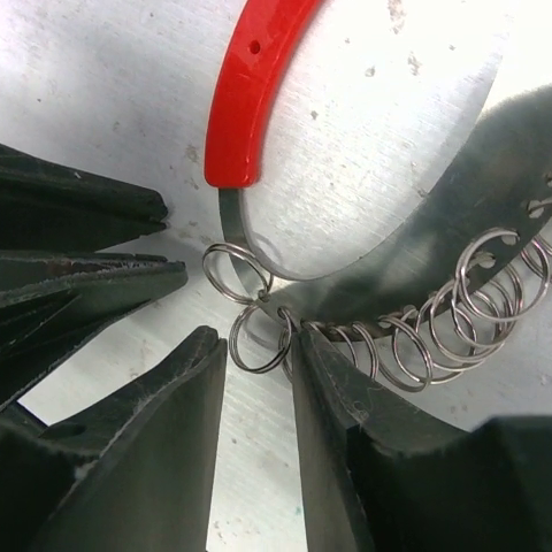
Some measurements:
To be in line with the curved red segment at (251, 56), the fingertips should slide 1 mm to the left.
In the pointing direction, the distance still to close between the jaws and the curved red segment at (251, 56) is 50 mm.
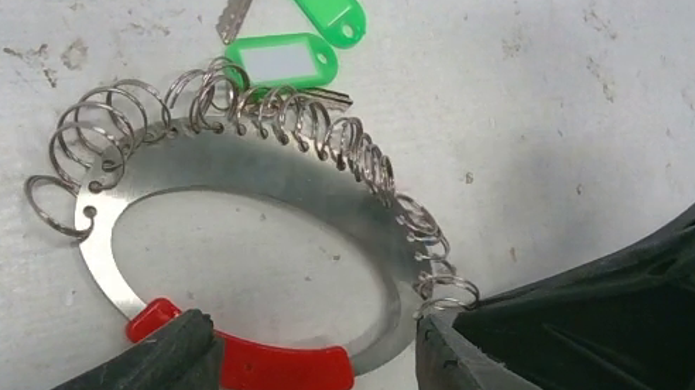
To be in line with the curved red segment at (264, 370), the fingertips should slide 19 mm to the left.
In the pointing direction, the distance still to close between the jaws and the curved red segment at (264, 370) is 22 mm.
